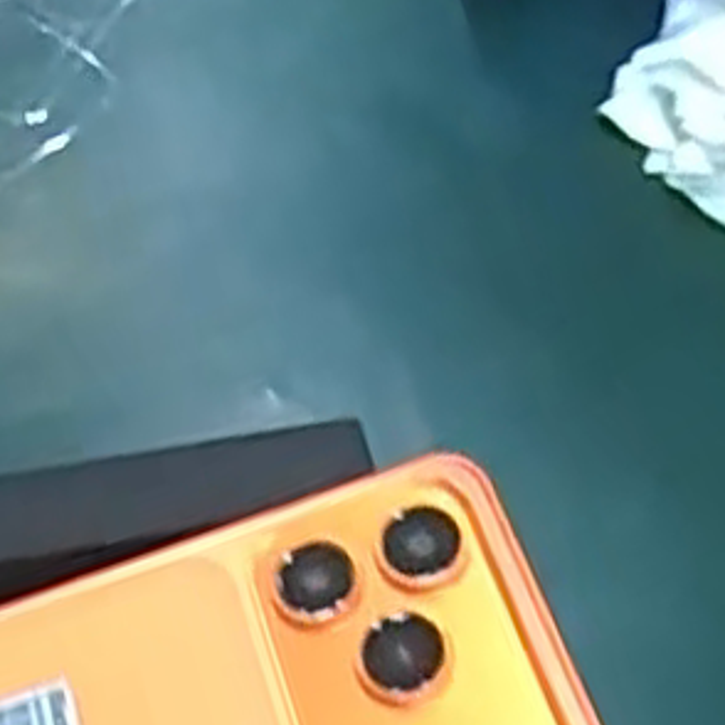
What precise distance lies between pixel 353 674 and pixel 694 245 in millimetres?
160

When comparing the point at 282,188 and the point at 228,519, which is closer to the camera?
the point at 228,519

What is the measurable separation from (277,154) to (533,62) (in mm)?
77

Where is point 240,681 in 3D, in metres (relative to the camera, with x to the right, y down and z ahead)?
(-0.022, 0.057, 0.278)

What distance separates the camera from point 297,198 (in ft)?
1.307

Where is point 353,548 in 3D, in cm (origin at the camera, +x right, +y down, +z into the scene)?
(-0.2, 3.4, 28.4)

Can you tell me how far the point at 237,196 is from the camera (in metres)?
0.400

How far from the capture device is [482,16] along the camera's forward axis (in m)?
0.428

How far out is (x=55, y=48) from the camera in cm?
40.0

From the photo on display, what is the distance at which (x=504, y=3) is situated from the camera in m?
0.430

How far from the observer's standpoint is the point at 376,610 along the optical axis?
0.915ft

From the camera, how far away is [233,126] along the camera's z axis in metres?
0.406

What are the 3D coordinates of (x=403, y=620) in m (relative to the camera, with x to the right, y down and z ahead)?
(0.007, 0.046, 0.277)

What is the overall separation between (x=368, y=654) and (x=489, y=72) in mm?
198

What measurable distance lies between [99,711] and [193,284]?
139 mm

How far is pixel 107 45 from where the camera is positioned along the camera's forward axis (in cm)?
41.0

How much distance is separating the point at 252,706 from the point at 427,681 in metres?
0.032

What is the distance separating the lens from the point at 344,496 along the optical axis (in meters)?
0.292

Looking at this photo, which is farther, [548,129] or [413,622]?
[548,129]

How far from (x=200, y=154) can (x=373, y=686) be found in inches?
7.06

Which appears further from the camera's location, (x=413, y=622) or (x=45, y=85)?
(x=45, y=85)
